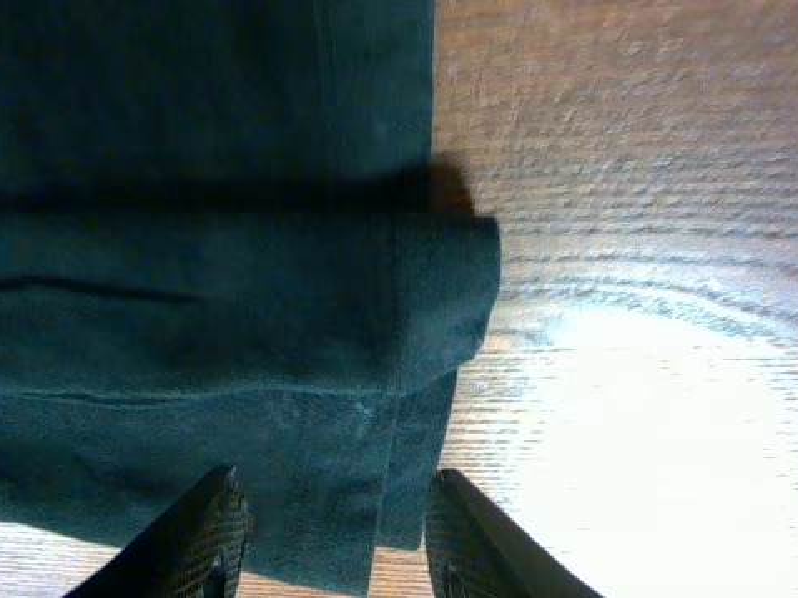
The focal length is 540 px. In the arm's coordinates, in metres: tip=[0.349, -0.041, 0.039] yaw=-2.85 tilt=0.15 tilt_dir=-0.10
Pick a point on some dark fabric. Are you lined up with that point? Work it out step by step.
Dark fabric: pixel (62, 331)
Going straight down, the gripper lands at: (354, 384)
Gap right in the picture ≈ -0.078 m
Gap up in the picture ≈ 0.007 m
Picture right, in the arm's axes = (cos(yaw), sin(yaw)) = (cos(-2.85), sin(-2.85)) = (-0.958, -0.287)
Picture up, in the arm's axes = (-sin(yaw), cos(yaw)) = (0.287, -0.958)
Move = gap right × picture right + gap up × picture up = -0.078 × (-0.958, -0.287) + 0.007 × (0.287, -0.958) = (0.077, 0.016) m
Goal = tip + move = (0.349, -0.041) + (0.077, 0.016) = (0.426, -0.025) m
Length of the move = √(0.077² + 0.016²) = 0.079 m
Lined up (within 0.02 m)? 0.079 ≥ 0.02, so no
